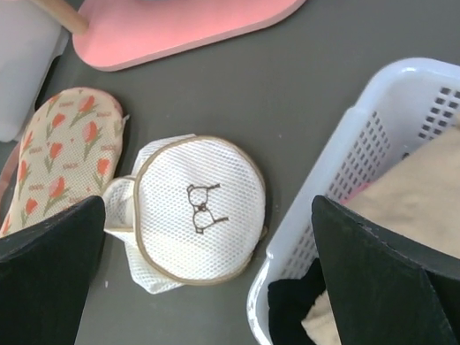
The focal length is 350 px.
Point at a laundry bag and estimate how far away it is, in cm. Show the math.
Pixel: (187, 212)
Edges: (173, 137), (197, 285)
Apparent span = √((197 - 173)² + (285 - 137)²) = 150 px
True span ≈ 17.2 cm
Depth = focal length × true span / apparent span = 350 × 17.2 / 150 = 40.1 cm
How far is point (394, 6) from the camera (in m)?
0.41
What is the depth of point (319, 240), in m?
0.14
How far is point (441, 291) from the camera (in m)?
0.07
